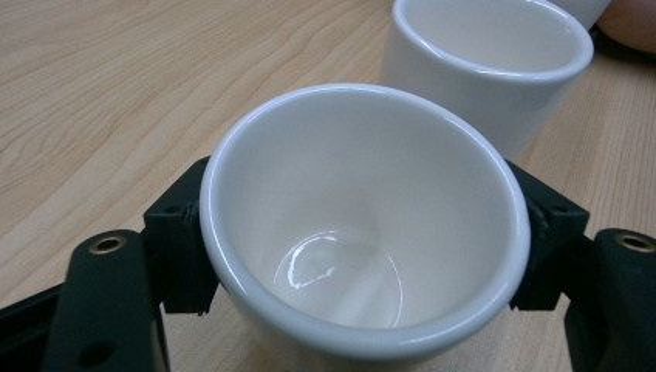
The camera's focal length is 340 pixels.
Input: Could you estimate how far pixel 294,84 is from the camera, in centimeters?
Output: 19.5 centimeters
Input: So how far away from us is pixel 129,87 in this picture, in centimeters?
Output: 18.5 centimeters
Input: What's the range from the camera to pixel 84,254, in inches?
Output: 2.6 inches
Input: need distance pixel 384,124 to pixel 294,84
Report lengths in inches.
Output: 4.9 inches
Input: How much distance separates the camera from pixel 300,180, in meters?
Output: 0.095 meters
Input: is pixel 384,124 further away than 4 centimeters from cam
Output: yes
